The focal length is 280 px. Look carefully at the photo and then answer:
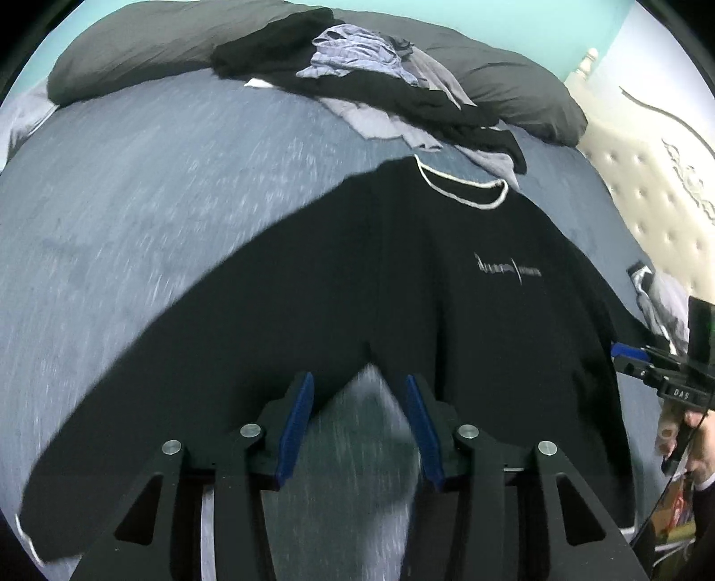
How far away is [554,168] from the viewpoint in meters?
0.603

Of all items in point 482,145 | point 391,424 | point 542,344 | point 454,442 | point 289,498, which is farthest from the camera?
point 482,145

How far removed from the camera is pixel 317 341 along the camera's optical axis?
18.6cm

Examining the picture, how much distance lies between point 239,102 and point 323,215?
32.8 cm

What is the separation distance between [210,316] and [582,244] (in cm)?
65.4

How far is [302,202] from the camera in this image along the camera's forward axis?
0.860 feet

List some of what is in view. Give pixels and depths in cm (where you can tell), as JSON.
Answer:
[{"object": "blue-grey bedcover", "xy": [157, 201], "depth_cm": 21.7}, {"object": "black long-sleeved sweatshirt", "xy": [447, 286], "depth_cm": 24.1}, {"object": "cream tufted headboard", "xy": [648, 179]}]

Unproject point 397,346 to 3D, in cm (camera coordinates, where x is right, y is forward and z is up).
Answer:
(3.0, 20.5, -3.2)

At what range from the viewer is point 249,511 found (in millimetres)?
46

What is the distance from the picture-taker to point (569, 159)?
69.8cm

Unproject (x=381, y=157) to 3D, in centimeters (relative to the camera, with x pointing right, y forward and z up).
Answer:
(3.2, 34.6, 20.6)

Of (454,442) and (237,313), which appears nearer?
(454,442)

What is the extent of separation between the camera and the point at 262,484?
64 millimetres

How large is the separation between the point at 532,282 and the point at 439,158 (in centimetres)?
25.4

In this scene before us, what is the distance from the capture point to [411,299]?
224mm

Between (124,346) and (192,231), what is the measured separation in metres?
0.120

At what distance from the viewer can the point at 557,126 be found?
0.630 metres

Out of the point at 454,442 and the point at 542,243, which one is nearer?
the point at 454,442
